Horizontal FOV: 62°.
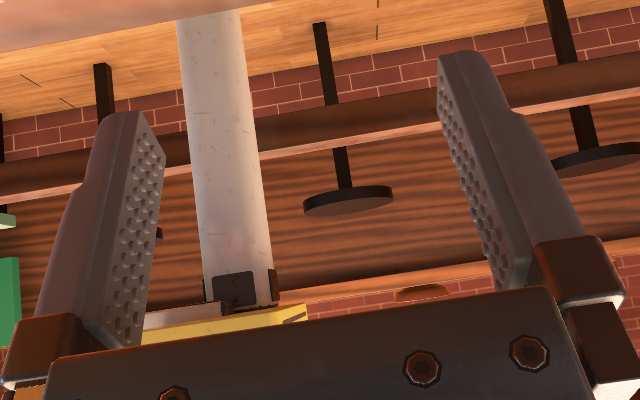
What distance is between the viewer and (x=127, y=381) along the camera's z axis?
0.230 ft

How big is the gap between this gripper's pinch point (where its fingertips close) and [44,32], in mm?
283

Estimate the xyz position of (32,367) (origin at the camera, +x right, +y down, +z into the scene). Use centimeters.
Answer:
(-4.4, 2.6, 8.2)

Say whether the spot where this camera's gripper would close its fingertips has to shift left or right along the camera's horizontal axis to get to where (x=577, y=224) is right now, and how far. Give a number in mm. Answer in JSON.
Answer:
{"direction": "right", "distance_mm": 48}

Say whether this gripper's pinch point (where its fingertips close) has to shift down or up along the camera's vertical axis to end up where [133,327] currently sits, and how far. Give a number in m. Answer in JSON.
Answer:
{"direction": "down", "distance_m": 0.046}

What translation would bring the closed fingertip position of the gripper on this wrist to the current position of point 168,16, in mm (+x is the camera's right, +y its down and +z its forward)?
(-91, -96, 214)

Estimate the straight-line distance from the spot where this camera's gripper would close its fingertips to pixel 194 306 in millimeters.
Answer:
552

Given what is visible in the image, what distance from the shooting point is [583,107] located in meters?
1.841

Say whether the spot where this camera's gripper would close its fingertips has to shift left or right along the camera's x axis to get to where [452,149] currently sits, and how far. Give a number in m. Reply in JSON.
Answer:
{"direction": "right", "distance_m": 0.036}

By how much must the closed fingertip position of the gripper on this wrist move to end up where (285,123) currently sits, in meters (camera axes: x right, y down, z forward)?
(-0.050, -0.104, 0.748)

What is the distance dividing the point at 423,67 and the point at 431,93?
4.953 ft

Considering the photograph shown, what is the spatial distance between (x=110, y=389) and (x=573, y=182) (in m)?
2.383

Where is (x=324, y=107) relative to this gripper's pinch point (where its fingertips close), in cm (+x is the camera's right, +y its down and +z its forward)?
(1.4, -13.0, 74.6)

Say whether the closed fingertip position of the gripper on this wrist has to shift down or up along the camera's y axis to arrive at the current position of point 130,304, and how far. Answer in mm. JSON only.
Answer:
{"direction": "down", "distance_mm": 42}

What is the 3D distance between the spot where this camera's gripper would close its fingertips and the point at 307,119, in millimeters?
754

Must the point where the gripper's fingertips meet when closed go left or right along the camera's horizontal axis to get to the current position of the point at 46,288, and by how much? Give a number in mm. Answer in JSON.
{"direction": "left", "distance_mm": 42}

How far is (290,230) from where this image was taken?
227.0cm

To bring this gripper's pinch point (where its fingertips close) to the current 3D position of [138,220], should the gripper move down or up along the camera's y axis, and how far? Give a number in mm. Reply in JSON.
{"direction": "down", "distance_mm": 26}

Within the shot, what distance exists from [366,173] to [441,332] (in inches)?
87.53

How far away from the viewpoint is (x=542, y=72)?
2.793 ft
